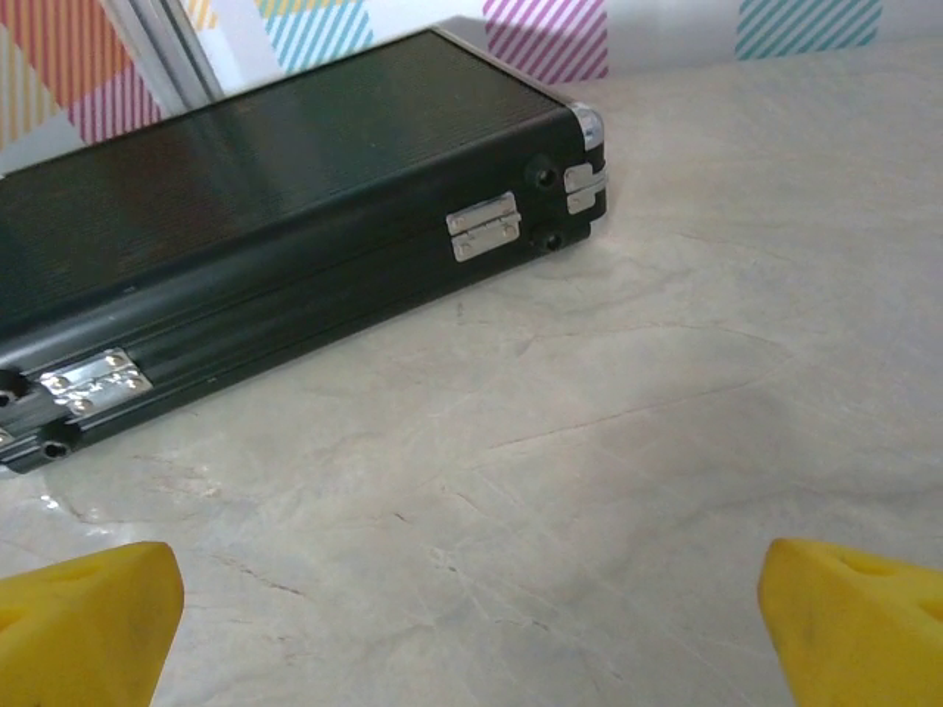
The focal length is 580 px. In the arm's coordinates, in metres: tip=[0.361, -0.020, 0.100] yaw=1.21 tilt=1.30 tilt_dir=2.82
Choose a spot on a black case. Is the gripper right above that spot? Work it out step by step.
Black case: pixel (184, 254)
Going straight down, the gripper lands: below the picture
Gap right in the picture ≈ -0.113 m
Gap up in the picture ≈ 0.151 m
Picture right, in the arm's axes = (cos(yaw), sin(yaw)) = (cos(1.21), sin(1.21)) = (0.353, 0.936)
Picture up, in the arm's axes = (-sin(yaw), cos(yaw)) = (-0.936, 0.353)
Move = gap right × picture right + gap up × picture up = -0.113 × (0.353, 0.936) + 0.151 × (-0.936, 0.353) = (-0.181, -0.052) m
Target = tip + move = (0.361, -0.020) + (-0.181, -0.052) = (0.180, -0.072) m
Distance to move = √((-0.181)² + (-0.052)²) = 0.188 m
Lined up (within 0.02 m)? 0.188 ≥ 0.02, so no
